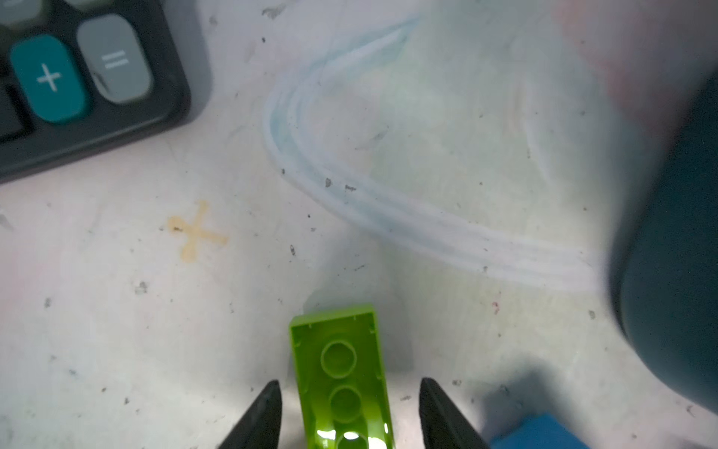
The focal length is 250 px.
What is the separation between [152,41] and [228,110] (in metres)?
0.027

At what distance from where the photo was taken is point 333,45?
0.101 meters

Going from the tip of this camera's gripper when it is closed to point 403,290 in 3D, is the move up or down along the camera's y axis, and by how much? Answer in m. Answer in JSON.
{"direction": "up", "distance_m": 0.032}

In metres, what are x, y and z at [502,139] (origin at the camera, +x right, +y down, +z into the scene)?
(0.064, -0.041, 0.105)

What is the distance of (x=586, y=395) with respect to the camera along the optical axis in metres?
0.109

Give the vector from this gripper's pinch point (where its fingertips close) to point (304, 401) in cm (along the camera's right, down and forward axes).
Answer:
(-1.6, 0.2, -0.3)

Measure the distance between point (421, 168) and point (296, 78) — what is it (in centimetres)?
6.1

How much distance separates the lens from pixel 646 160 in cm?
10.7

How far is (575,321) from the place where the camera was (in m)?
0.108

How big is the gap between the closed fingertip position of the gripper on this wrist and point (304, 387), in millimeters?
16

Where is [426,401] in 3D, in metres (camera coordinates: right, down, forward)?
(0.026, 0.049, 0.084)

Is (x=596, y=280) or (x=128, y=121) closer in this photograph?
(x=128, y=121)

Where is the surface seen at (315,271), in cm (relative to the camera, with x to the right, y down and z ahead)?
(-1.4, 1.1, 10.3)

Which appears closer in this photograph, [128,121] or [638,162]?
[128,121]

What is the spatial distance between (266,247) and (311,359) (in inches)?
1.73

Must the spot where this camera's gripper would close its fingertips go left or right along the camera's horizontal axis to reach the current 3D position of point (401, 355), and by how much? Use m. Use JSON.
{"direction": "right", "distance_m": 0.022}

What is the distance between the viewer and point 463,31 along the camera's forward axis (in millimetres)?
103

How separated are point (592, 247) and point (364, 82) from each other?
4.58 inches

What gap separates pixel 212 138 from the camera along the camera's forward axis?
3.93 inches

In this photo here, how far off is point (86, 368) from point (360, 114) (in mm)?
146

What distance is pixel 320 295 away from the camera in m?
0.104

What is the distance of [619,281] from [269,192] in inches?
5.96

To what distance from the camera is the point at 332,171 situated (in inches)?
4.04

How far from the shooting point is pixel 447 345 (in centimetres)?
10.6
